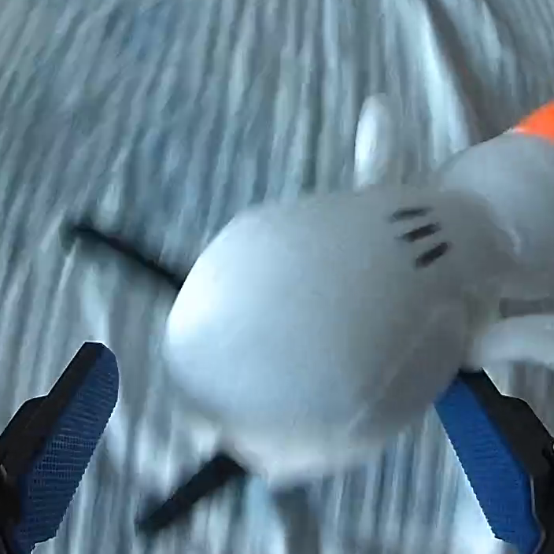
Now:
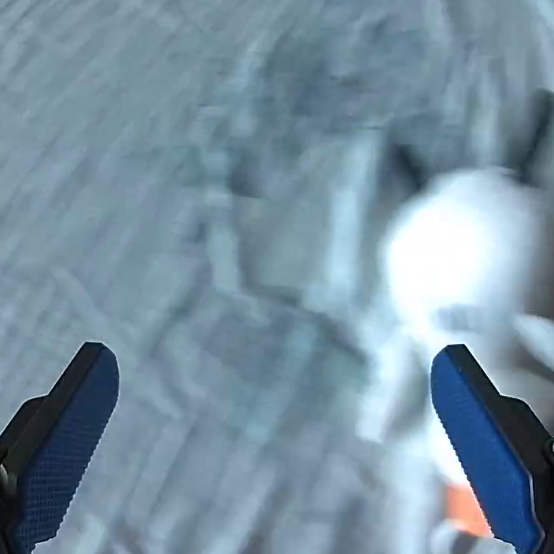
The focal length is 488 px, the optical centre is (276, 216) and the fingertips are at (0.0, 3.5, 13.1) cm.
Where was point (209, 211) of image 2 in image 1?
out of view
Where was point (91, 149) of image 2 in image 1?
out of view
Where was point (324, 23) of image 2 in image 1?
[48, 38]
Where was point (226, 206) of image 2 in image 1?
out of view
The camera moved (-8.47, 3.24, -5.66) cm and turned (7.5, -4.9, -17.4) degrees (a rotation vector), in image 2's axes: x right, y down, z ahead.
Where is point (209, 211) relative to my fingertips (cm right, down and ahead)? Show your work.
In image 1: out of view, so can't triangulate
Depth ≈ 19.4 cm
Right of the camera = (x - centre x) · depth / focal length = (209 - 276) · 19.4 / 488 = -2.7 cm
Down from the camera = (y - centre y) · depth / focal length = (211 - 216) · 19.4 / 488 = -0.2 cm
From the fingertips = (right, down, depth) - fingertips = (-2.7, -0.2, 19.4) - (0.0, 3.5, 13.1) = (-2.7, -3.7, 6.3) cm
Between the fingers? no
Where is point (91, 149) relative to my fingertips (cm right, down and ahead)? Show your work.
In image 1: out of view, so can't triangulate
Depth ≈ 20.0 cm
Right of the camera ≈ -8.0 cm
Down from the camera ≈ -2.9 cm
From the fingertips = (right, down, depth) - fingertips = (-8.0, -2.9, 20.0) - (0.0, 3.5, 13.1) = (-8.0, -6.4, 6.9) cm
Between the fingers? no
